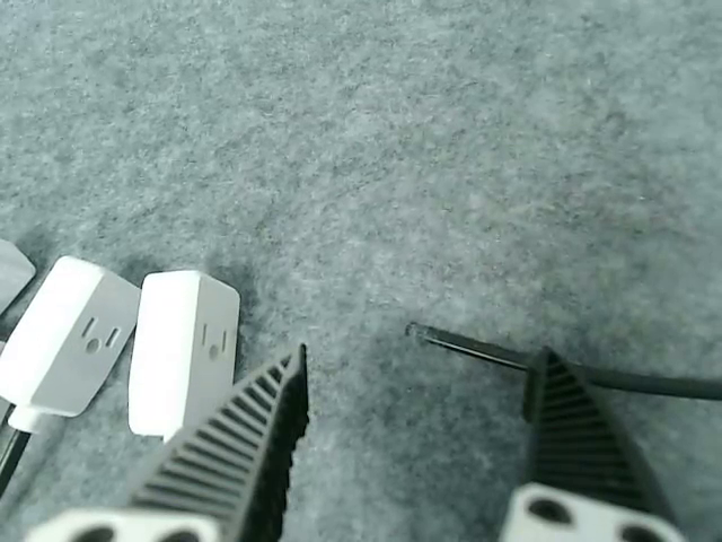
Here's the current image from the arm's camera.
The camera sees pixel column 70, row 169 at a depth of 194 millimeters.
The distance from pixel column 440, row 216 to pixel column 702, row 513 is 103 millimeters.
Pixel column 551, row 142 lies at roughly 166 millimeters from the camera.
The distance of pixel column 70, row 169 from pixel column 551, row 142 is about 173 millimeters.
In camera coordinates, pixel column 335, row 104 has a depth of 186 millimeters.
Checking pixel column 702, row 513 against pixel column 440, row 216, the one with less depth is pixel column 702, row 513.
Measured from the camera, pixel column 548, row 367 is 110 millimeters away.
